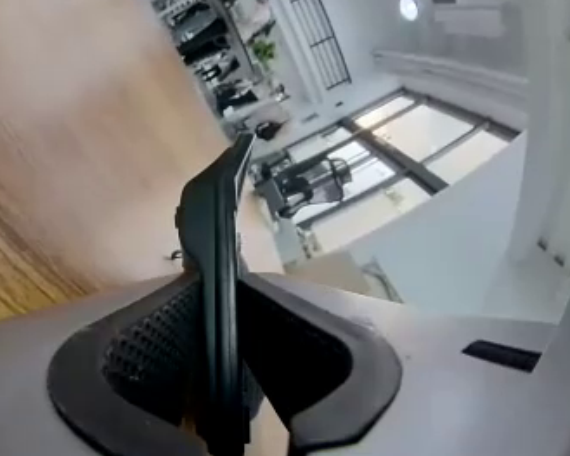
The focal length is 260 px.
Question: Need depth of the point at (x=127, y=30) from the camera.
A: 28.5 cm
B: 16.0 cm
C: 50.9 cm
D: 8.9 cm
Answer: A: 28.5 cm

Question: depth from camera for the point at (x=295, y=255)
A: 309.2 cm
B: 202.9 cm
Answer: A: 309.2 cm

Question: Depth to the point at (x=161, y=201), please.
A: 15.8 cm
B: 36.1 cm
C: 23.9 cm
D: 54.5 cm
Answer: C: 23.9 cm

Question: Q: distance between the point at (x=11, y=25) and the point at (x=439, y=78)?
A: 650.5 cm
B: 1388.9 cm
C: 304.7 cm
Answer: A: 650.5 cm

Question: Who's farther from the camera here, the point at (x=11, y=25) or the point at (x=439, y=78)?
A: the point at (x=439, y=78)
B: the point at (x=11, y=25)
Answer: A: the point at (x=439, y=78)

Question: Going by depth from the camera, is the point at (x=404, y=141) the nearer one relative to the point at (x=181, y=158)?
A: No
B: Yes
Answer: A: No

